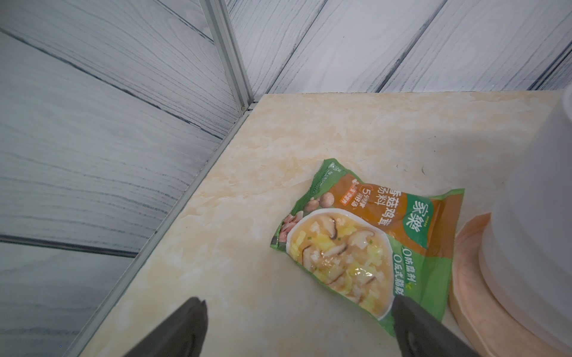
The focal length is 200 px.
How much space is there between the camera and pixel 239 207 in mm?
246

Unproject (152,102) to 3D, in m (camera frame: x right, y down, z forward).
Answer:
(-0.197, -0.114, 0.282)

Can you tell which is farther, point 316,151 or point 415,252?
point 316,151

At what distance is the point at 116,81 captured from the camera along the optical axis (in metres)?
0.243

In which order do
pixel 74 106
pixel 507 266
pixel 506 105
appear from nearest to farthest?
1. pixel 507 266
2. pixel 74 106
3. pixel 506 105

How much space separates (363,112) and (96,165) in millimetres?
370

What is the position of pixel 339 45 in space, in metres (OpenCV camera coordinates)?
(0.079, -0.227, 0.338)

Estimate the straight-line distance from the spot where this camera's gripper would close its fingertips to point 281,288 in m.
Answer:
0.089

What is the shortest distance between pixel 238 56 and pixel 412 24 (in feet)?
0.973

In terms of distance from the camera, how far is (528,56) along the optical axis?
0.915 feet

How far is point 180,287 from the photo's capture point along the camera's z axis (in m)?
0.194

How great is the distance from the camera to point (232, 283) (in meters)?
0.188

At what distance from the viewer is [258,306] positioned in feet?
0.565

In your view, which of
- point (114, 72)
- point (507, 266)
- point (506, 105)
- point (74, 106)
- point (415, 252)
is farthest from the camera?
point (506, 105)

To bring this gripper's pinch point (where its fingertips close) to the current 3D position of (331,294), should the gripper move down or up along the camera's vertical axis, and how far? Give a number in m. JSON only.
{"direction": "down", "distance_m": 0.033}

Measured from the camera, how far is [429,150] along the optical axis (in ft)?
0.845

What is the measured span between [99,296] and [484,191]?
1.412 ft

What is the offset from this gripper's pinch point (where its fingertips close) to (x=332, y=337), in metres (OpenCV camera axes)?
(0.029, 0.054, 0.056)

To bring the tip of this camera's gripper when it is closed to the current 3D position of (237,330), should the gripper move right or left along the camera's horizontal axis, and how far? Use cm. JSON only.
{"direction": "left", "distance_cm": 4.6}

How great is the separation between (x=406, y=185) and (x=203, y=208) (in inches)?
9.68

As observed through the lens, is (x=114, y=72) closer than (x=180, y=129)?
Yes

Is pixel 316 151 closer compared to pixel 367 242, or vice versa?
pixel 367 242

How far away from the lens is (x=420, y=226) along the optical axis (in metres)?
0.178

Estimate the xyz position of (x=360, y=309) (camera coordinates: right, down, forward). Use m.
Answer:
(0.054, 0.089, 0.159)

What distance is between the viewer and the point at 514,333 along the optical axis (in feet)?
0.424

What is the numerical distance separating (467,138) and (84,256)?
0.473m

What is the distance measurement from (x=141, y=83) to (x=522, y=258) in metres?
0.405
